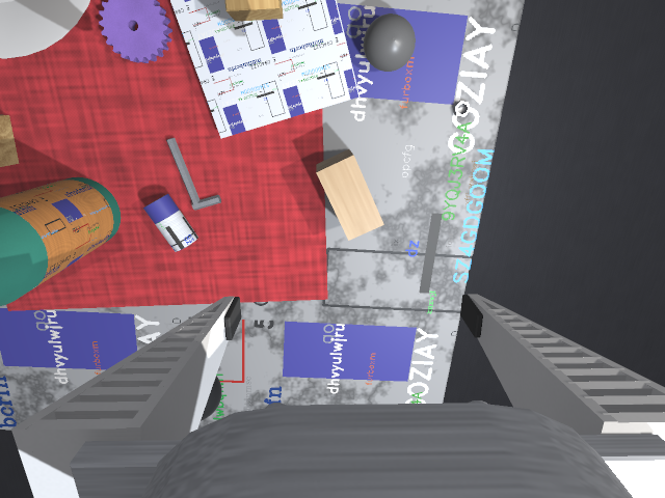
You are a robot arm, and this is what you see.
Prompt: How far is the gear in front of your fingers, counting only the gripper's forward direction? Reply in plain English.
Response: Along the tool axis, the gear sits beyond the tool tip by 23.5 centimeters.

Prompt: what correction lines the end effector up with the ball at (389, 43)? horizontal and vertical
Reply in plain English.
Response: In the plane at right angles to the fingers, the tool must move to align with the ball at (389, 43) by 3.9 centimeters right and 12.0 centimeters up.

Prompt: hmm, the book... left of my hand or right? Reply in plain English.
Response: For alignment with the book, the direction of travel is left.

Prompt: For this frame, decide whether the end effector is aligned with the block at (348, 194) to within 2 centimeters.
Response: yes

